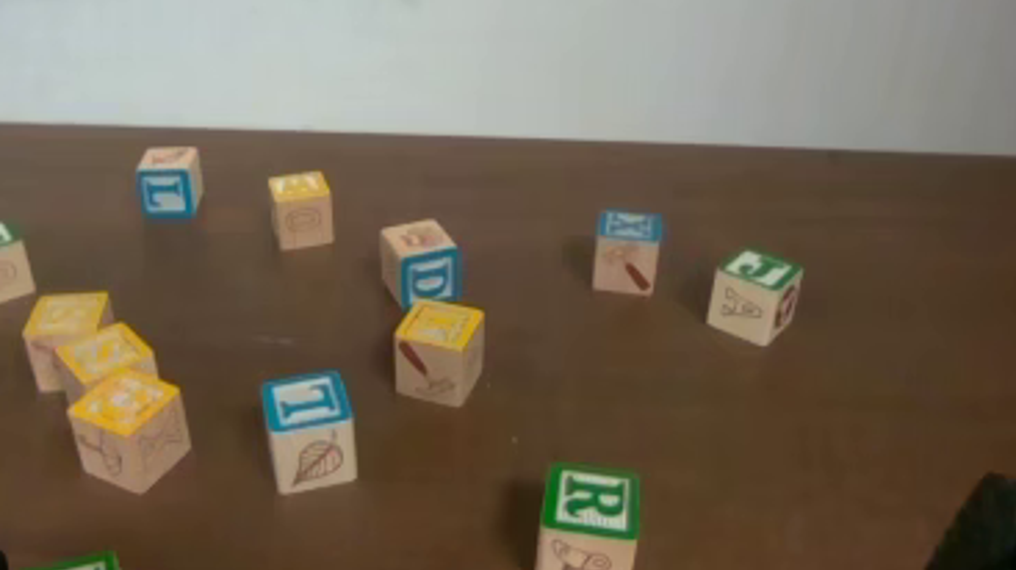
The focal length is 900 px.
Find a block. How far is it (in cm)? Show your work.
Pixel: (585, 560)
Endpoints: (540, 528), (636, 540)
Size in pixels = sqrt((636 - 540)^2 + (540 - 528)^2) = 97 px
Physical size ≈ 3.0 cm
Distance = focal length * physical size / size in pixels = 900 * 3.0 / 97 = 27.8 cm
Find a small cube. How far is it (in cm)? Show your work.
Pixel: (757, 278)
Endpoints: (741, 335), (767, 256)
Size in pixels = sqrt((767 - 741)^2 + (335 - 256)^2) = 83 px
Physical size ≈ 3.9 cm
Distance = focal length * physical size / size in pixels = 900 * 3.9 / 83 = 42.3 cm
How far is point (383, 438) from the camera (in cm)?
36.2
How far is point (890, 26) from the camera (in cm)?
56.3
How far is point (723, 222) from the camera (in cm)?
51.6
